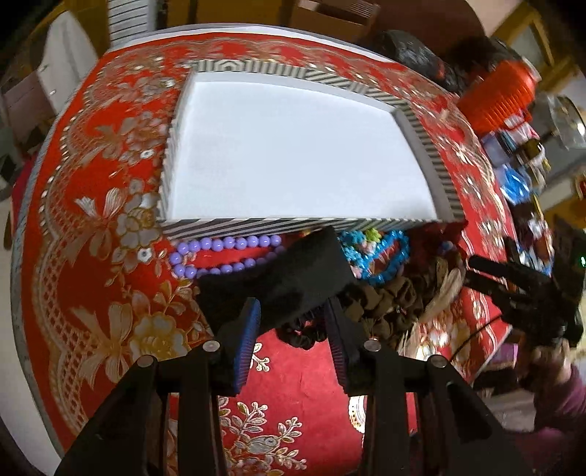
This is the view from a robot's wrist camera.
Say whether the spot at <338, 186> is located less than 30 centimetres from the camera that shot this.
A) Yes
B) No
A

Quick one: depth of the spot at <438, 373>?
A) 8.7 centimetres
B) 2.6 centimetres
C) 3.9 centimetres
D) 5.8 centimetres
D

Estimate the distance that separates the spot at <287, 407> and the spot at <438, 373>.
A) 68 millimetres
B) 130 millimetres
B

